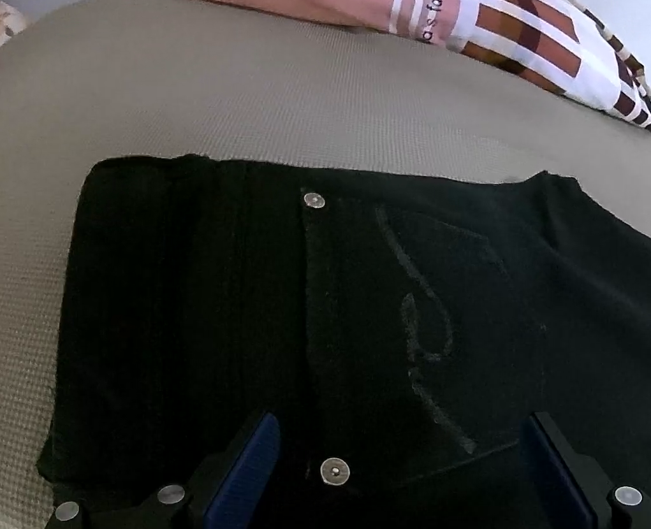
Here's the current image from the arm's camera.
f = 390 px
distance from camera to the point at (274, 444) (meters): 0.11
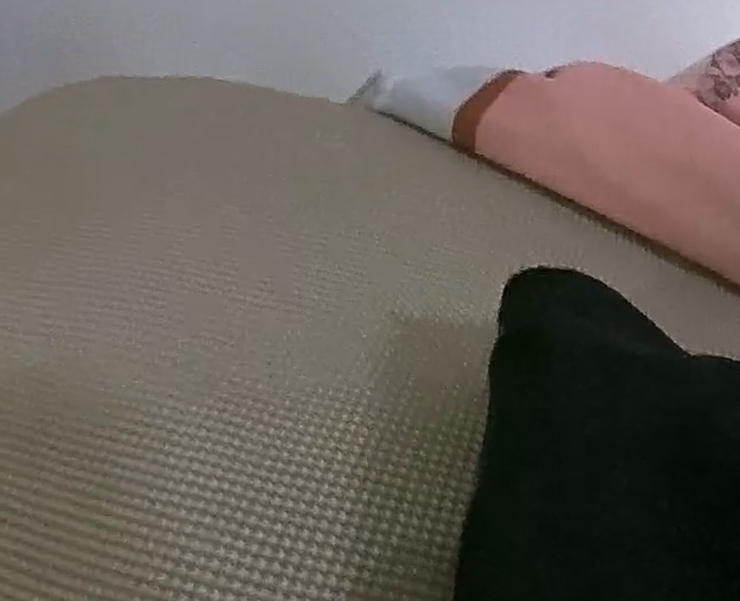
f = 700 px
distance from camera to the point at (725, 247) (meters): 0.26
